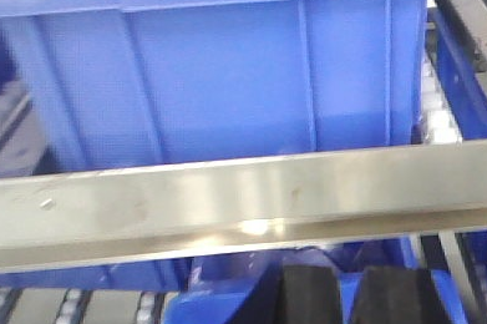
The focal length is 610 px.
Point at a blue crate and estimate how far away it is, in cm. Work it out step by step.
Pixel: (148, 66)
Endpoints: (9, 41), (425, 11)
Apparent size = √((425 - 9)² + (41 - 11)²) = 417 px
Actual size ≈ 31.8 cm
Depth = focal length · actual size / apparent size = 610 · 31.8 / 417 = 46.5 cm
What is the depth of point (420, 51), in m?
0.503
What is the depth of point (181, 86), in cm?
50.0
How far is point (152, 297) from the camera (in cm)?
101.0
